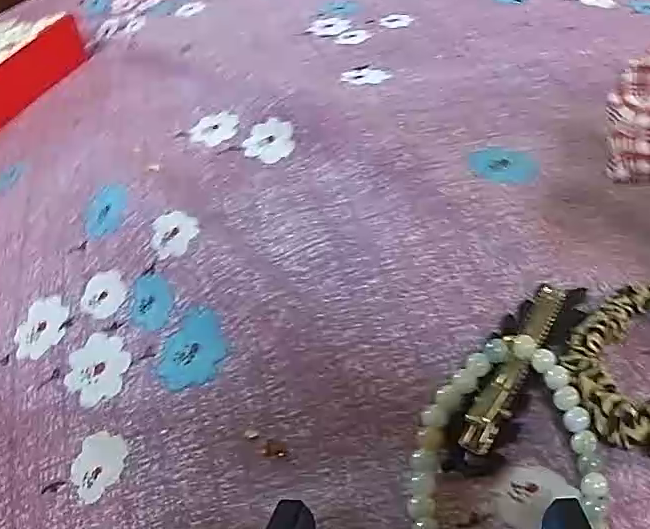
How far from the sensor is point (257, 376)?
16.0cm

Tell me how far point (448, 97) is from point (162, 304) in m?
0.141

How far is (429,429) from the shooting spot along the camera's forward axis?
138 mm

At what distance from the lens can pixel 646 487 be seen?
0.115 m

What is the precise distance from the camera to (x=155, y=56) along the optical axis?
338mm

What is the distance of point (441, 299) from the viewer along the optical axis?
16.6cm

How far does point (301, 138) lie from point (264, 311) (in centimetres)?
8.9

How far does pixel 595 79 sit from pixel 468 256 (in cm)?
12.8

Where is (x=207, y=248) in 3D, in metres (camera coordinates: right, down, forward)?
(-0.039, -0.006, 0.201)

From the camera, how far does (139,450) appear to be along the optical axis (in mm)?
150

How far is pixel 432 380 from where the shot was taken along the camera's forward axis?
148 mm

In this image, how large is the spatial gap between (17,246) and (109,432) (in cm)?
11.4

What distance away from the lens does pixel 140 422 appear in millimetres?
156

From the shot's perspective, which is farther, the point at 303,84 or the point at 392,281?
the point at 303,84

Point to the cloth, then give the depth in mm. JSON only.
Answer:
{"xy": [337, 170], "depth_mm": 218}

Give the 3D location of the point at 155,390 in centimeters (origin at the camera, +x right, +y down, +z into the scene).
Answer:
(-4.8, 3.3, 16.3)

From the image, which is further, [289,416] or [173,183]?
[173,183]
